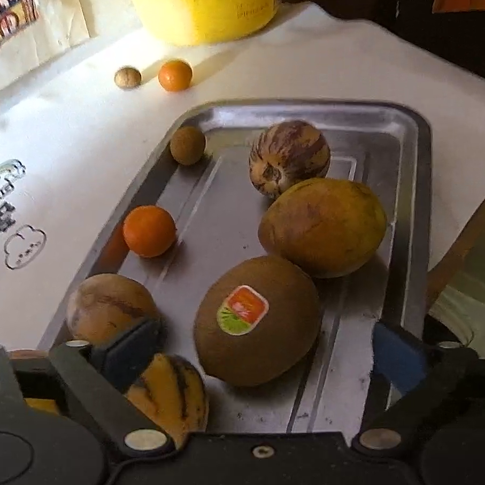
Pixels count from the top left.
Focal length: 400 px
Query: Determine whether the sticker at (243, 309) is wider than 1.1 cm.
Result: Yes
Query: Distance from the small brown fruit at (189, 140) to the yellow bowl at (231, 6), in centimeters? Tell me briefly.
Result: Approximately 17.2 cm.
